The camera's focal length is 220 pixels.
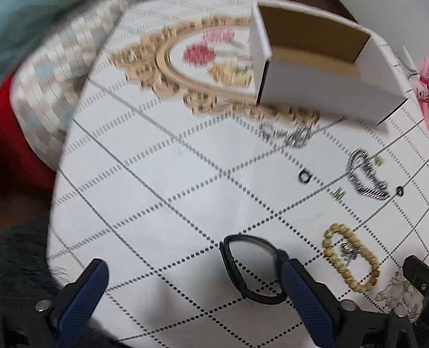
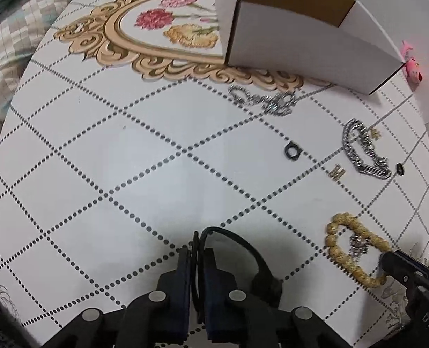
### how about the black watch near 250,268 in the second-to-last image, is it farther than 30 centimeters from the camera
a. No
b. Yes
a

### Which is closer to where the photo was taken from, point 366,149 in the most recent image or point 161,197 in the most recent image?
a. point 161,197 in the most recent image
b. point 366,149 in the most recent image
a

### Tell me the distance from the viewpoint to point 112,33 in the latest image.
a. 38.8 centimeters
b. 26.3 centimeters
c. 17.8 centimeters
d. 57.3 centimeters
c

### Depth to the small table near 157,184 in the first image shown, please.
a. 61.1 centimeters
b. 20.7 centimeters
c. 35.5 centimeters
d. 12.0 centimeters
b

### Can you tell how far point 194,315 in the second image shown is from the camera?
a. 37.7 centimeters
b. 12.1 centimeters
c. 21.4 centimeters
b

